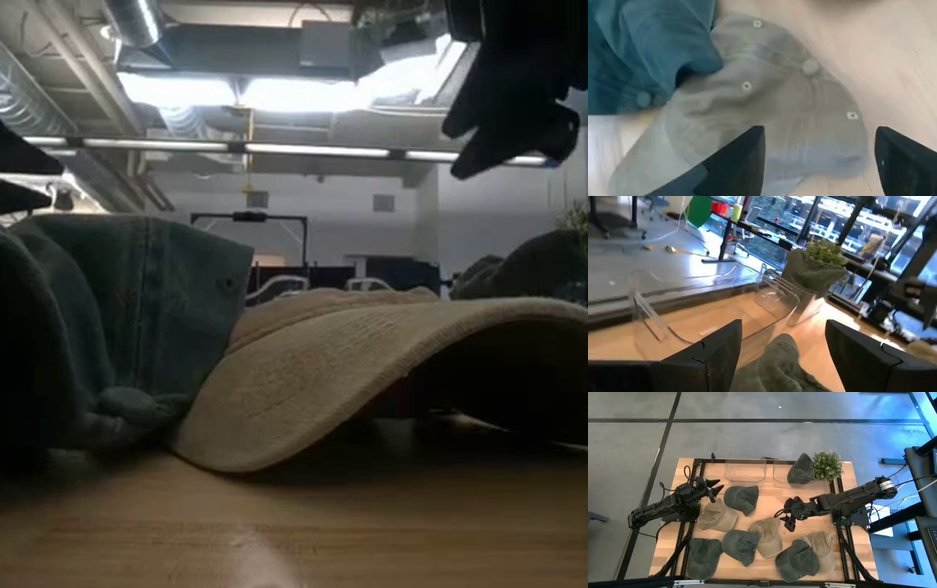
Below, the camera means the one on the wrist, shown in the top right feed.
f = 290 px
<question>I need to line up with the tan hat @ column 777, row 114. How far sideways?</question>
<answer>Roughly 25 mm left.</answer>
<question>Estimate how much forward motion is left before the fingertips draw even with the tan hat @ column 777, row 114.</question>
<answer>Approx. 128 mm.</answer>
